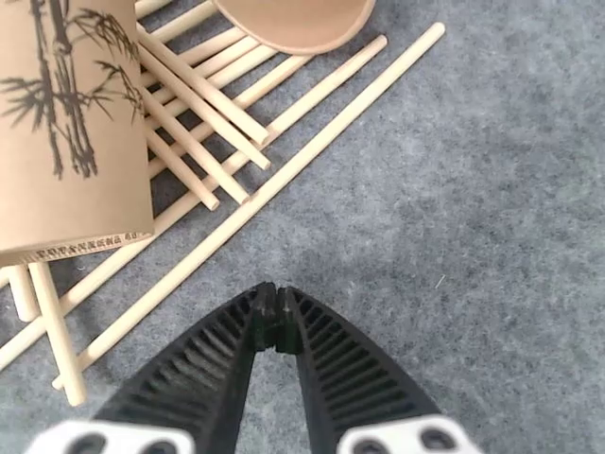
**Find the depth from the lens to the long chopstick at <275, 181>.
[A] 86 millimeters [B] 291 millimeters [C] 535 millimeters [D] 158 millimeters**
D

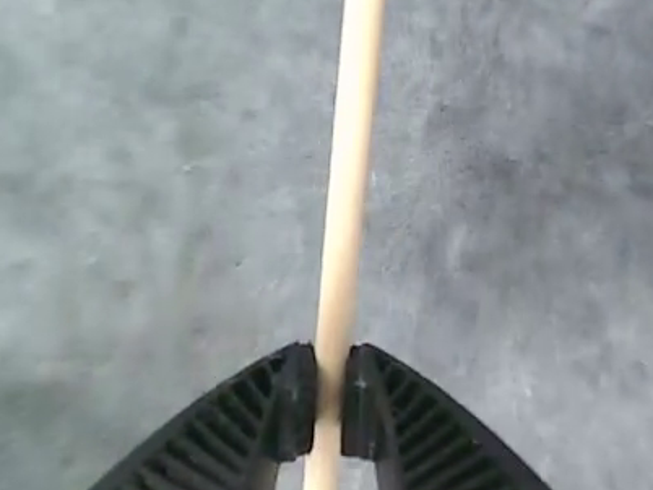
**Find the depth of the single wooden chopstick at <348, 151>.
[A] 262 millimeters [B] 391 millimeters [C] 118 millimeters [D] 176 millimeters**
C

